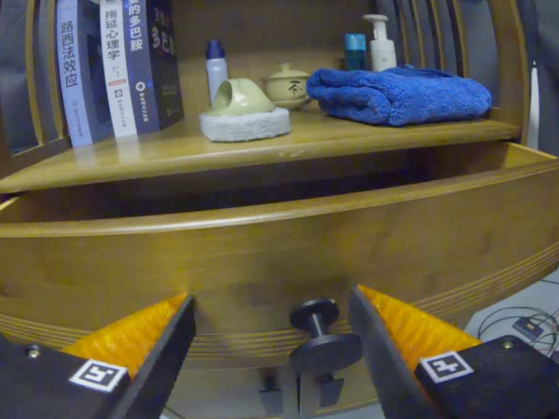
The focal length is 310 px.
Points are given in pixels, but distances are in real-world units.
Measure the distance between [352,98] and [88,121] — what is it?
33.2cm

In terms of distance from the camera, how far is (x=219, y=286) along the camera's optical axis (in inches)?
5.87

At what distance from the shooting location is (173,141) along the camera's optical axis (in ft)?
0.950

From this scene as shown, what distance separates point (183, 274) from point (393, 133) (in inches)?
7.95

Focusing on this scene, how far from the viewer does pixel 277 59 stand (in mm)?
493

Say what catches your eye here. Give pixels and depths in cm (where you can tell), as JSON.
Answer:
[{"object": "drawer", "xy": [263, 245], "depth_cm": 14.3}, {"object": "blue towel", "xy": [399, 95], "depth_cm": 23.7}, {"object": "wires", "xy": [543, 325]}]

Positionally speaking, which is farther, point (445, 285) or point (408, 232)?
point (445, 285)

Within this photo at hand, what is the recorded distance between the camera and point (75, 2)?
240mm

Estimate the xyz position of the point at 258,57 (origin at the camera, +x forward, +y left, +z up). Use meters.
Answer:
(0.487, 0.036, 0.313)

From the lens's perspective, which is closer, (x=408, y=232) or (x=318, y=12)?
(x=408, y=232)

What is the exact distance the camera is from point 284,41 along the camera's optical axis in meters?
0.479

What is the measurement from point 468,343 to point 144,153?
27.5 centimetres

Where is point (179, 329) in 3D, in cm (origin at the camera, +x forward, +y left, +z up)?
(11.8, 4.2, -6.1)

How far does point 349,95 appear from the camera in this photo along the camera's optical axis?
0.287 metres

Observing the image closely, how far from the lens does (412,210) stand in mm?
147

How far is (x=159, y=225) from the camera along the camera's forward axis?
0.443 feet

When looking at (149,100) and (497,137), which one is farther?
(149,100)

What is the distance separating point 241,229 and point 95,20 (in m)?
0.438
